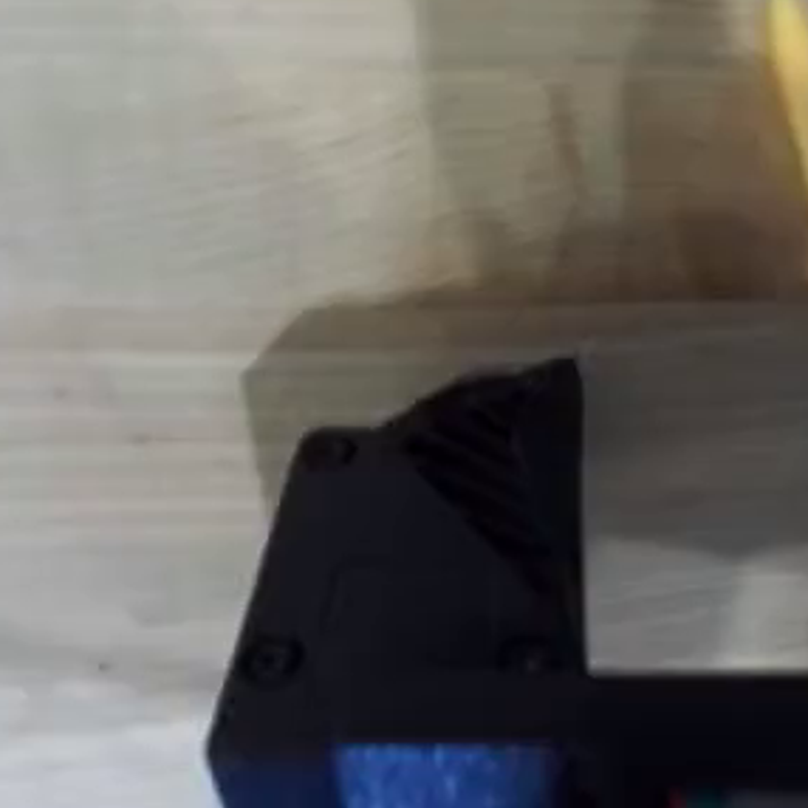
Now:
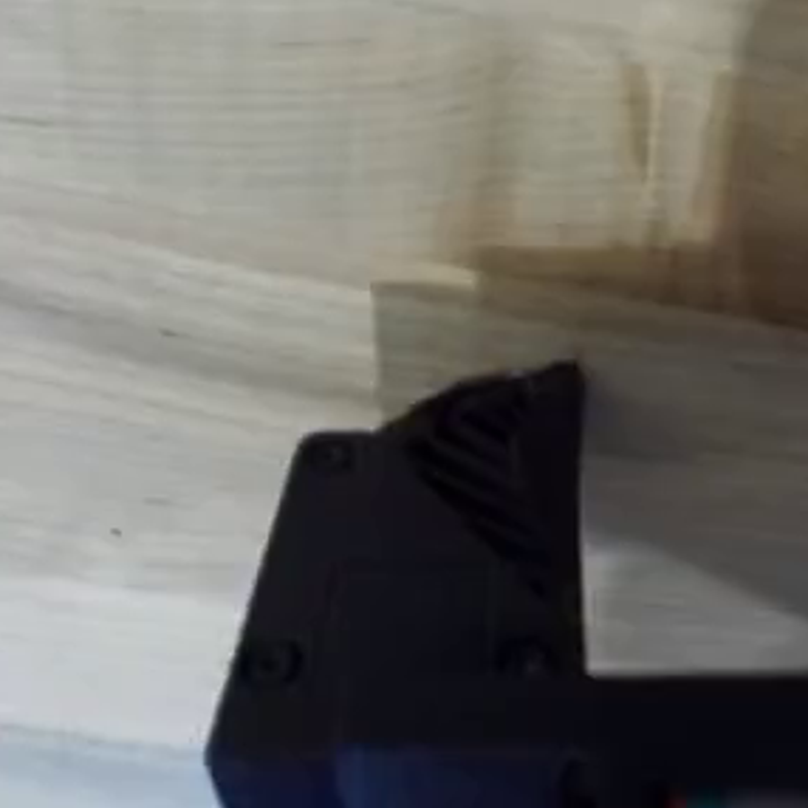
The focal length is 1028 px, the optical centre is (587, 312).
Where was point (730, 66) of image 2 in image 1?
[635, 72]
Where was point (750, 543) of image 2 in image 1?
[731, 512]
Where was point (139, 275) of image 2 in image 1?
[101, 383]
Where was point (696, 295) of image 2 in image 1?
[642, 287]
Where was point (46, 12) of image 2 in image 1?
out of view
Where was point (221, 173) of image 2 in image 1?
[173, 262]
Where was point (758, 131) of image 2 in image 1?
[669, 126]
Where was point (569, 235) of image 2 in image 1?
[519, 255]
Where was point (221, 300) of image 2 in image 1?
[190, 391]
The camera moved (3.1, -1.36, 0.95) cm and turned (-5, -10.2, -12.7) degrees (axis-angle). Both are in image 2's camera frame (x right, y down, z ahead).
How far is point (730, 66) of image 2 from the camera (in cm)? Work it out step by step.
Match in image 1: (635, 72)
Lens distortion: small
Without the rotation = (635, 72) rotated by (5, 10.2, 12.7) degrees = (890, 5)
Shift in x = 890 − 730 = 160 px
Pixels from centre = 890 − 587 = 303 px
Depth = (focal length × move right − pixels from centre × move ahead) / shift = (1028 × 3.1 − 303 × 0.95) / 160 = (3186.8 − 287.85) / 160 = 2898.95 / 160 = 18.1 cm
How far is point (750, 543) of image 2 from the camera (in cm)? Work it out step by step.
Match in image 1: (731, 512)
Lens distortion: small
Without the rotation = (731, 512) rotated by (5, 10.2, 12.7) degrees = (880, 474)
Shift in x = 880 − 750 = 130 px
Pixels from centre = 880 − 587 = 293 px
Depth = (focal length × move right − pixels from centre × move ahead) / shift = (1028 × 3.1 − 293 × 0.95) / 130 = (3186.8 − 278.35) / 130 = 2908.45 / 130 = 22.4 cm
